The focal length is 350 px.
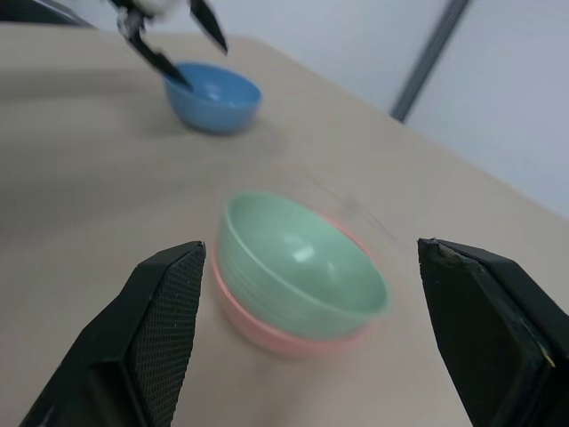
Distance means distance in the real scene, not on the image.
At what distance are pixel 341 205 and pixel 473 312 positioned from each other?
34.6 centimetres

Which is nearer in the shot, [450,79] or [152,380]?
[152,380]

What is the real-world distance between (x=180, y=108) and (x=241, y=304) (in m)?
0.289

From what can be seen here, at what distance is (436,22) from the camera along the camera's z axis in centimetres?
79.5

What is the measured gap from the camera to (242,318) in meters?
0.222

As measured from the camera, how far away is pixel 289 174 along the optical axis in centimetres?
43.3

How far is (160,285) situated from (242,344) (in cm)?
18.5

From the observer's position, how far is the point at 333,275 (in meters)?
0.294

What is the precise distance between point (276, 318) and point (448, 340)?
0.136 meters

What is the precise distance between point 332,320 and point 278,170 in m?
0.258

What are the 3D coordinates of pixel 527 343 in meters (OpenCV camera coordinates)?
(0.041, 0.022, 0.058)

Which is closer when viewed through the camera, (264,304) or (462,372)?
(462,372)

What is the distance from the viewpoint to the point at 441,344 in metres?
0.085

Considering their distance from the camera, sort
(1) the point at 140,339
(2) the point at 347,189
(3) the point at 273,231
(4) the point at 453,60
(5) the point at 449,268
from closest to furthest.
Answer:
1. (1) the point at 140,339
2. (5) the point at 449,268
3. (3) the point at 273,231
4. (2) the point at 347,189
5. (4) the point at 453,60

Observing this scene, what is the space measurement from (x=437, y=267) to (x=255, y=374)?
17.5 centimetres

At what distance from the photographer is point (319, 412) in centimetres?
22.2

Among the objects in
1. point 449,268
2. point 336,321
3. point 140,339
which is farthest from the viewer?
point 336,321

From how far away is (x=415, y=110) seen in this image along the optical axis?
0.864 m

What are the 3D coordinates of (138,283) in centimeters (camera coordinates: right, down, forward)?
(-2.9, 1.4, 7.1)

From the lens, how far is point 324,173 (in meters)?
0.464

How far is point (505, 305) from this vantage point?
0.064 m

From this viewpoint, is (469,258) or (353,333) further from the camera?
(353,333)

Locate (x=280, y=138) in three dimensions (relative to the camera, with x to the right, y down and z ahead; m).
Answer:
(0.001, -0.105, 0.497)
